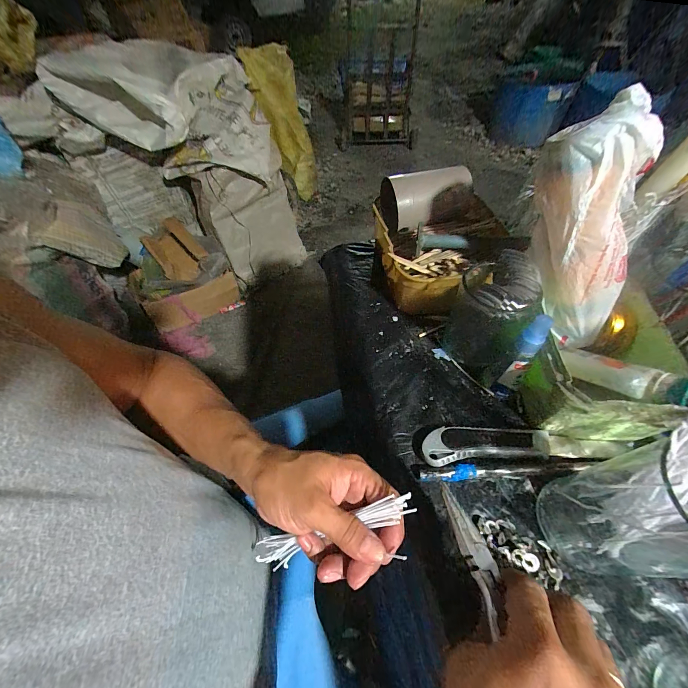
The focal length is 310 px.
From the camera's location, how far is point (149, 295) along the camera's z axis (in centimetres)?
135.7

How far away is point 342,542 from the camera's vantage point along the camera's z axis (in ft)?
0.75

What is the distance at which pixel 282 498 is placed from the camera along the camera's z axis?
9.19 inches

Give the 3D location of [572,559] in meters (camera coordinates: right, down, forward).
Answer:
(0.181, 0.171, 0.244)

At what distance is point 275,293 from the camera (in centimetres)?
155.0

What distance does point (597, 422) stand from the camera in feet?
0.89

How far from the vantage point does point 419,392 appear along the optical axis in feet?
1.11

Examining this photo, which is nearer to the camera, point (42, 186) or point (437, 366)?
point (437, 366)

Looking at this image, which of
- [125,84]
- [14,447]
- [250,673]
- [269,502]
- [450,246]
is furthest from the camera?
[125,84]

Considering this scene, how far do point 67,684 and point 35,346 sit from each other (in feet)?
0.61

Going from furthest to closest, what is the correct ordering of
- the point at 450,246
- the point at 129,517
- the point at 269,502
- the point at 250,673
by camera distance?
the point at 450,246
the point at 250,673
the point at 269,502
the point at 129,517

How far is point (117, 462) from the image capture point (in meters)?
0.21

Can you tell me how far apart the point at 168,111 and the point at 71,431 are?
4.893 feet

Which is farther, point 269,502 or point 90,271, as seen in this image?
point 90,271

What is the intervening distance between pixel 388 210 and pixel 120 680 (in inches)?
18.79

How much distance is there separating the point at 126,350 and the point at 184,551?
22.4cm

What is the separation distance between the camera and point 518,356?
0.967 feet

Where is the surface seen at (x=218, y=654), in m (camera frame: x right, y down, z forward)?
(-0.098, 0.242, 0.240)

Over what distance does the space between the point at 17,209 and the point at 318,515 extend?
141.5 centimetres

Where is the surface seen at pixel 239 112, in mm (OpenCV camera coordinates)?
(-448, -994, 1325)

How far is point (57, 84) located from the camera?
1257 millimetres

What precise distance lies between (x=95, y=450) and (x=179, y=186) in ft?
5.79

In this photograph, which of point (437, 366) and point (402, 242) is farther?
point (402, 242)
